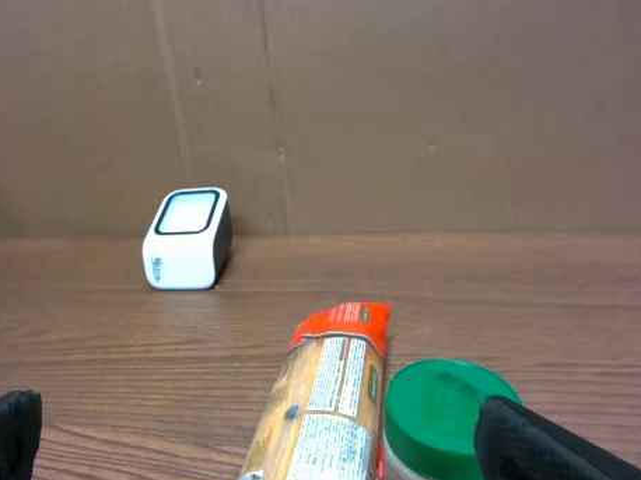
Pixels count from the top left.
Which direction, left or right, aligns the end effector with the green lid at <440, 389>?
right
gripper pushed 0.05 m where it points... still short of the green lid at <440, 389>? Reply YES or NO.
YES
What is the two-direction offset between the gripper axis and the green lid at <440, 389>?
right by 0.093 m / down by 0.094 m
